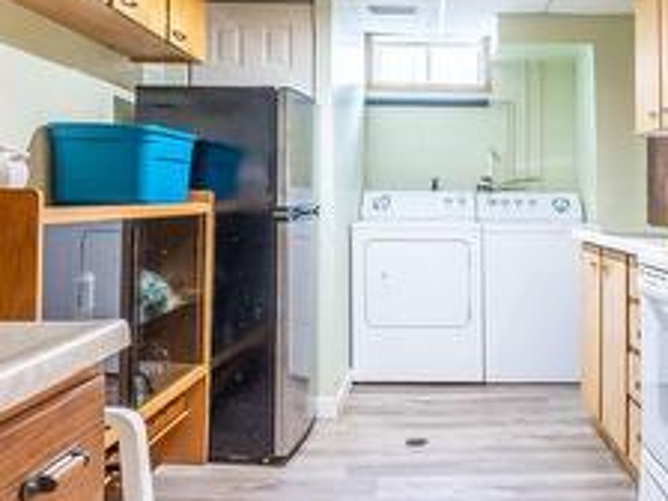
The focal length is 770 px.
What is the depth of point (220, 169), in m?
3.020
